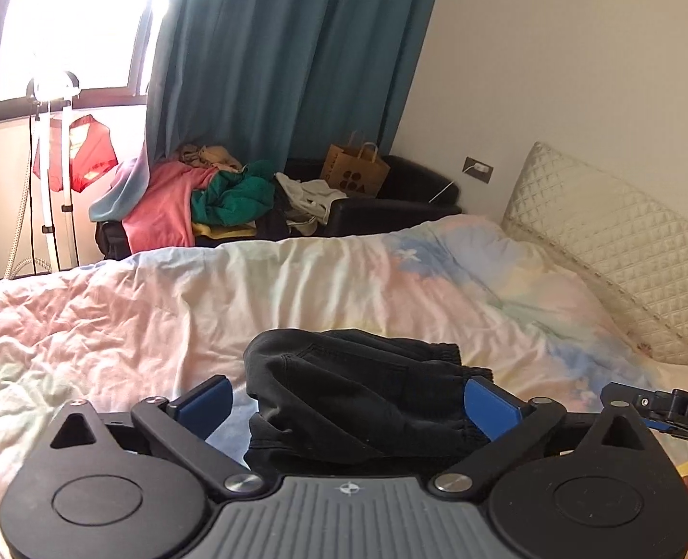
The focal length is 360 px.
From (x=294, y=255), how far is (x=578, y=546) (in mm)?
832

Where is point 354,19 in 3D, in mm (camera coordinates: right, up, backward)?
(49, 1363, -1525)

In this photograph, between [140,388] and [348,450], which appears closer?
[348,450]

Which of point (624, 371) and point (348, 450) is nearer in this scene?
point (348, 450)

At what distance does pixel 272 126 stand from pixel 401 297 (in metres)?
1.252

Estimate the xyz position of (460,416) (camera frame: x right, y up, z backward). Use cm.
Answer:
(15.7, -18.3, -44.1)

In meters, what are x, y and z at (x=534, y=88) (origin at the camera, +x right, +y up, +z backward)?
(0.821, 0.841, -1.242)

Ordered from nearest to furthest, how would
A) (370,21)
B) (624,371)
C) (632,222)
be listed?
(624,371) → (632,222) → (370,21)

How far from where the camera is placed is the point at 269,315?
25.63 inches

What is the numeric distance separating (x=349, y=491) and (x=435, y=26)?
2.232 m

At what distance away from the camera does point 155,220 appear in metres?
1.183

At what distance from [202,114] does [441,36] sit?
1.336 meters

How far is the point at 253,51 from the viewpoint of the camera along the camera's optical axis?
1396 millimetres

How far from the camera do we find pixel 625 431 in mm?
69

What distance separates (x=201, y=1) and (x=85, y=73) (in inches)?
26.28

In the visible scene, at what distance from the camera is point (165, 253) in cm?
68.7

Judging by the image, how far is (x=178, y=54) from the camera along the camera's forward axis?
3.757 ft

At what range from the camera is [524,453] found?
68 mm

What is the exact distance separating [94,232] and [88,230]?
0.034 m

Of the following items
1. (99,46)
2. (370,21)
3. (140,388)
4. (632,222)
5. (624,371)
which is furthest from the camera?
(370,21)

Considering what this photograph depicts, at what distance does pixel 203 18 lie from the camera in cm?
115.3

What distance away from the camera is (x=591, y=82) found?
1.016 metres

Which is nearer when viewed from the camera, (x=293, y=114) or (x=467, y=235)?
(x=467, y=235)
